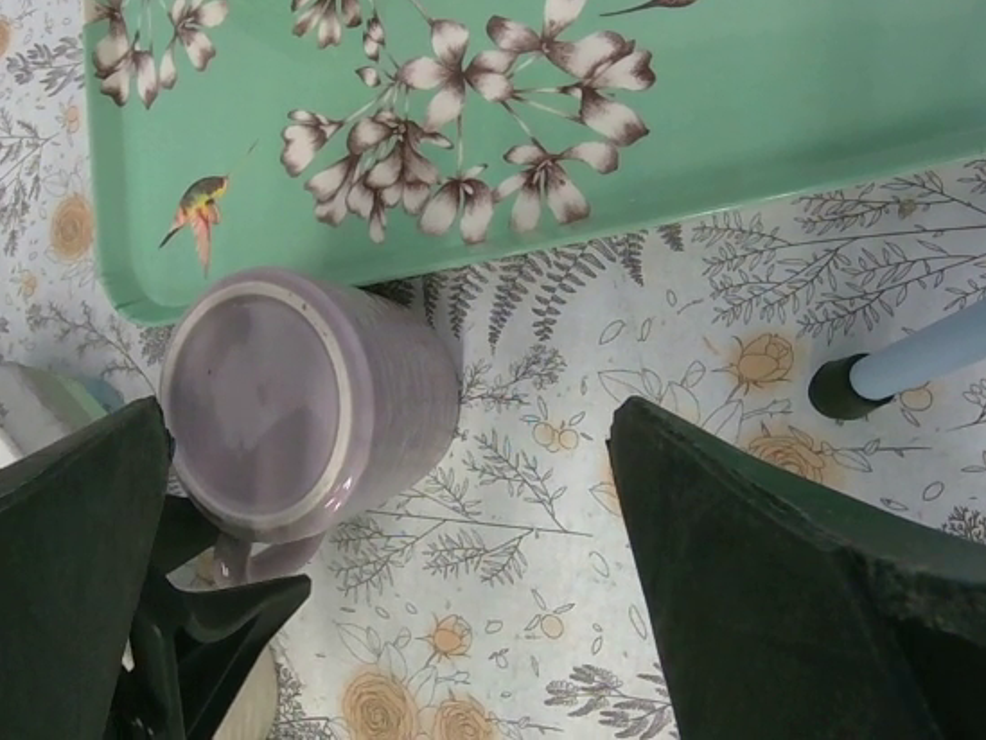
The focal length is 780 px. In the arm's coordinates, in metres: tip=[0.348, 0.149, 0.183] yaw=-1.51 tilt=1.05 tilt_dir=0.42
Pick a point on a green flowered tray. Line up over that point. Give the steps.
Green flowered tray: pixel (509, 67)
Going straight down, the gripper lands at: (628, 394)
Error right in the picture ≈ -0.045 m
Error up in the picture ≈ 0.136 m
Picture right, in the arm's axes = (cos(yaw), sin(yaw)) = (cos(-1.51), sin(-1.51)) = (0.061, -0.998)
Picture up, in the arm's axes = (-sin(yaw), cos(yaw)) = (0.998, 0.061)
Move = error right × picture right + error up × picture up = -0.045 × (0.061, -0.998) + 0.136 × (0.998, 0.061) = (0.133, 0.053) m
New position = tip + move = (0.348, 0.149) + (0.133, 0.053) = (0.481, 0.202) m
Distance to move = √(0.133² + 0.053²) = 0.143 m
Already lined up (within 0.02 m)? 0.143 ≥ 0.02, so no
